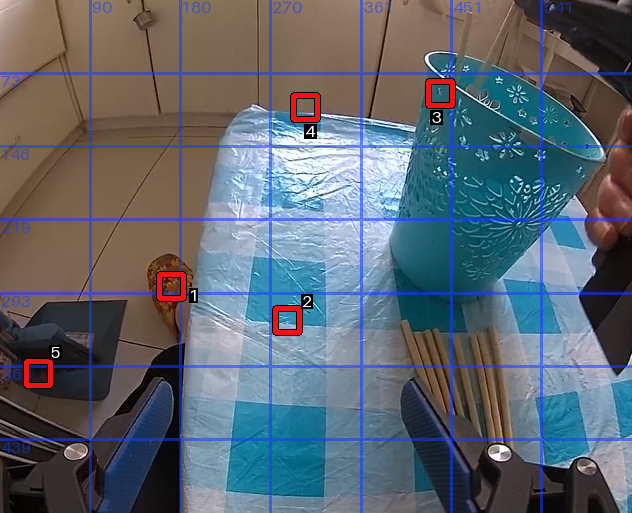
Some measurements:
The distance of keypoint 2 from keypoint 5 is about 53.8cm.
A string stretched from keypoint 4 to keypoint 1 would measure 75.1cm.
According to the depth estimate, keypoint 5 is 43.1cm from the camera.
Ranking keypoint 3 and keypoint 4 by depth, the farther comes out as keypoint 4.
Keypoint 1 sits 60.4cm from the camera.
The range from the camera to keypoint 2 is 22.6cm.
